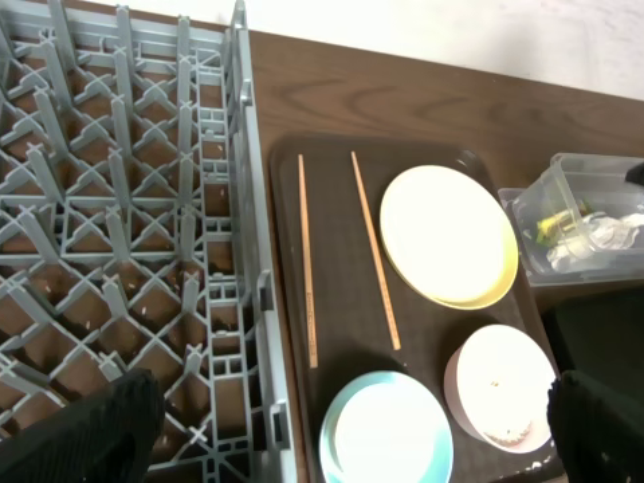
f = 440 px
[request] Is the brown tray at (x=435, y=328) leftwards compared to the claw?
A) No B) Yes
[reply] A) No
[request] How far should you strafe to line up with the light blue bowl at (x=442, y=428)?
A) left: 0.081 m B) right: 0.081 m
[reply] B) right: 0.081 m
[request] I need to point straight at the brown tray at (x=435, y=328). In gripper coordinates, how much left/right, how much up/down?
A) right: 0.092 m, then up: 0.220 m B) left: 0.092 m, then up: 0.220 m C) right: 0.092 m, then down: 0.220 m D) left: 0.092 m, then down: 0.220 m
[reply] C) right: 0.092 m, then down: 0.220 m
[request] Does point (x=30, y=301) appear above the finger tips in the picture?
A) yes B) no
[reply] A) yes
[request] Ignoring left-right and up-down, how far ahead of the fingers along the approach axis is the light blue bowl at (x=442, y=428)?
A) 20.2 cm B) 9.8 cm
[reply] A) 20.2 cm
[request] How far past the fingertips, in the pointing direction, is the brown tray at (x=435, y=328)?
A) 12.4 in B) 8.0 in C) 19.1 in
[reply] A) 12.4 in
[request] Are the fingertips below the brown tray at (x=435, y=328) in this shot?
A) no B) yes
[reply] B) yes
